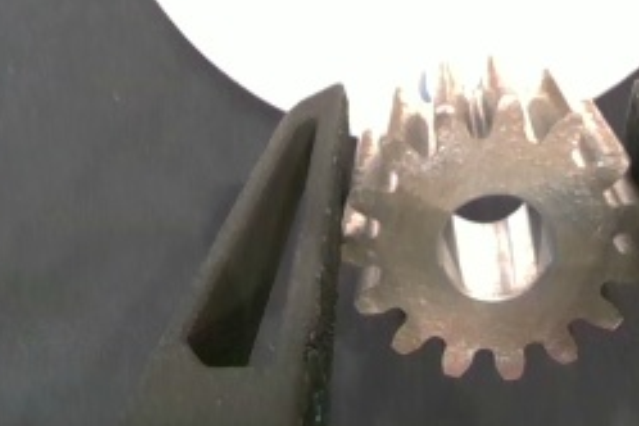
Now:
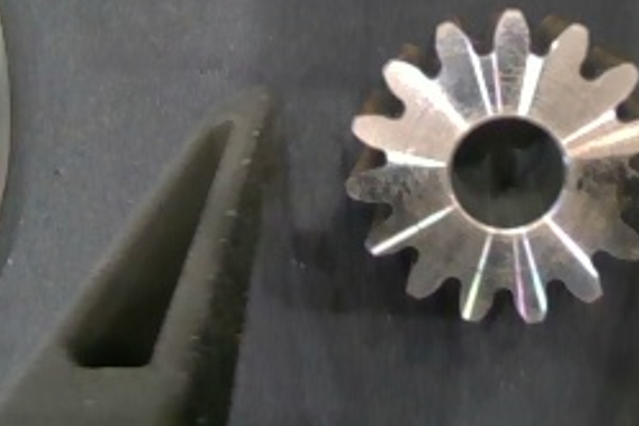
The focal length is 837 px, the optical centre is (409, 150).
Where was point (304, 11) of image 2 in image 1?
out of view
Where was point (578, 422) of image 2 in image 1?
out of view
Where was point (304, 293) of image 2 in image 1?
out of view
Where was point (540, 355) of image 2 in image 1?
out of view
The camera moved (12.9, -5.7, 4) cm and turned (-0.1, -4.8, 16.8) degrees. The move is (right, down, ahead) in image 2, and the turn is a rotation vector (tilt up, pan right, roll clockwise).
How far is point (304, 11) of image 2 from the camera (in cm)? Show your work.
Same point in image 1: out of view, so can't triangulate
Depth ≈ 13.0 cm
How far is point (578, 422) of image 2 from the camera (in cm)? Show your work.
Same point in image 1: out of view, so can't triangulate
Depth ≈ 14.2 cm
